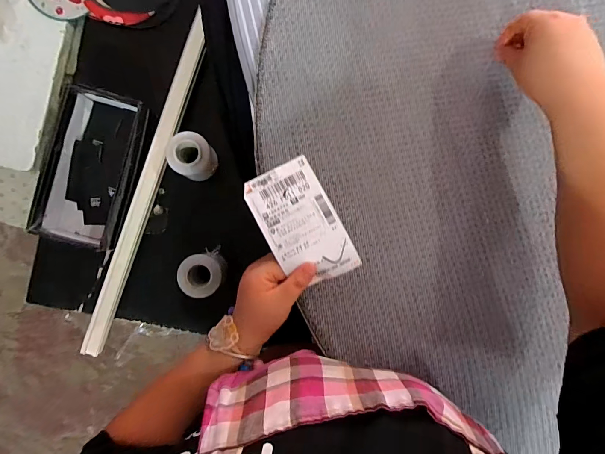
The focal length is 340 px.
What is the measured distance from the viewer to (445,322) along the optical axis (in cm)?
35.1

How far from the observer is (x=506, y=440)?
1.187 feet

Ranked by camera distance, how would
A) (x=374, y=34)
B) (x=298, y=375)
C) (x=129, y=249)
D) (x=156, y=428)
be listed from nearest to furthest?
(x=298, y=375) → (x=156, y=428) → (x=374, y=34) → (x=129, y=249)

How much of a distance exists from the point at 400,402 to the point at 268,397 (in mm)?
106

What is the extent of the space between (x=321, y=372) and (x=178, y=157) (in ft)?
1.118

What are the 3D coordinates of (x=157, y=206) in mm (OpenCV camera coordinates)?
(-227, -32, 526)

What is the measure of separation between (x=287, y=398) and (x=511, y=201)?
0.305m

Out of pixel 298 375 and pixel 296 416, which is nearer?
pixel 296 416

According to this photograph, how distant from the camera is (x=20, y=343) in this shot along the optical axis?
1.325 meters

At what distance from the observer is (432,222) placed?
361 mm

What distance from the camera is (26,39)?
1.758ft

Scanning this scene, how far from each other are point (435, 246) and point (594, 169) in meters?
0.144

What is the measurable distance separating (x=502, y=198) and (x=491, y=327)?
0.138 m

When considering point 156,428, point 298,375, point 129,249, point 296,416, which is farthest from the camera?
point 129,249

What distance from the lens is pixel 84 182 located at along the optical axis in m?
0.532

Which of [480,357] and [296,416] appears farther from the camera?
[480,357]

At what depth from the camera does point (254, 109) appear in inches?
14.11

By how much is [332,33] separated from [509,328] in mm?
364

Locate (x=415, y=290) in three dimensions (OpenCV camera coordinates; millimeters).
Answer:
(118, 67, 353)

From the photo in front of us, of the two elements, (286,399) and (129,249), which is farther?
(129,249)

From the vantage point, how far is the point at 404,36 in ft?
1.189

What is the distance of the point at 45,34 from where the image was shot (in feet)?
1.713

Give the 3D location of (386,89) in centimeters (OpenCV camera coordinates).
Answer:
(9.0, -14.7, 36.1)
